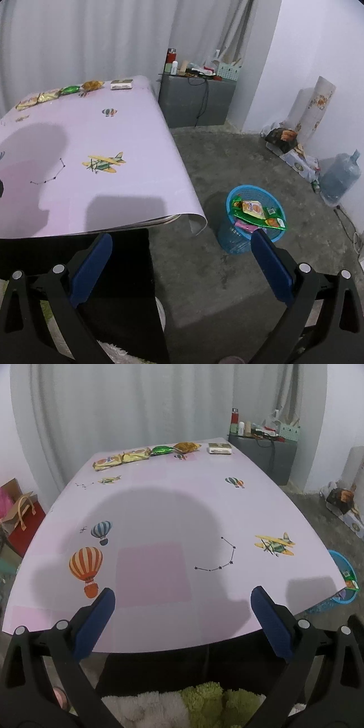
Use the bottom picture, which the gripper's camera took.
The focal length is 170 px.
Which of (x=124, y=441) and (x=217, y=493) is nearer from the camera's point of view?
(x=217, y=493)

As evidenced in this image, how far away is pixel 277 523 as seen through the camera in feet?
0.89

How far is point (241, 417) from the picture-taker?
99.0cm

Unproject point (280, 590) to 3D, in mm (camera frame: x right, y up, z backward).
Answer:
(126, -58, -190)

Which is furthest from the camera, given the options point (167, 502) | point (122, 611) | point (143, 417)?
point (143, 417)

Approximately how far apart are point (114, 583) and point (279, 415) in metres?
1.58

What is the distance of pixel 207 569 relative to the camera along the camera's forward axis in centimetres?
22.1

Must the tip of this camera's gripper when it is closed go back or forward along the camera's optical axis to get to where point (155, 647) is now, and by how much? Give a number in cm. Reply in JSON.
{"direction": "forward", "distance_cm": 2.7}

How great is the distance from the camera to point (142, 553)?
244 millimetres

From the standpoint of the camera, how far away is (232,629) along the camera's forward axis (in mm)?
167

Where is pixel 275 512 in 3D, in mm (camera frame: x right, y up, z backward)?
(177, 63, -291)

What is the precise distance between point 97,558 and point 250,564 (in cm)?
22.4

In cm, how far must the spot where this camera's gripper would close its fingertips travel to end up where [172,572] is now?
9.0

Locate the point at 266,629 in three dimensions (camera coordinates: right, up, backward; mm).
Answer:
(49, -49, -83)

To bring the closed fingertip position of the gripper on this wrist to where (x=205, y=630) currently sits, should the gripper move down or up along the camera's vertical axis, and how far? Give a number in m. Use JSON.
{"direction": "down", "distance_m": 0.059}

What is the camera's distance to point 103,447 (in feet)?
3.08

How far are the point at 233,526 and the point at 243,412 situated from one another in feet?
4.15

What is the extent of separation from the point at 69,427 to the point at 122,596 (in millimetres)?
1218

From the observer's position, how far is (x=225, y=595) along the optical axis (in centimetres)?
19.5

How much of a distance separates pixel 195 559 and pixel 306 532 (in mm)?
212

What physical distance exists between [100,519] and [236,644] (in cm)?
30.2

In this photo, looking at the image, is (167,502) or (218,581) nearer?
(218,581)

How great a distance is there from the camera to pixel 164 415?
33.97 inches

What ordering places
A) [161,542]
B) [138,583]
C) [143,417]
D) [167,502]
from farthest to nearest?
[143,417], [167,502], [161,542], [138,583]

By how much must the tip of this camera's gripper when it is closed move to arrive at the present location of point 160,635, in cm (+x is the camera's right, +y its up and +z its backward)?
(-2.5, -6.4, -3.6)

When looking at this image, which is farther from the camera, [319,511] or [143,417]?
[319,511]

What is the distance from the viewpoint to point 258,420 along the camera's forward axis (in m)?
1.02
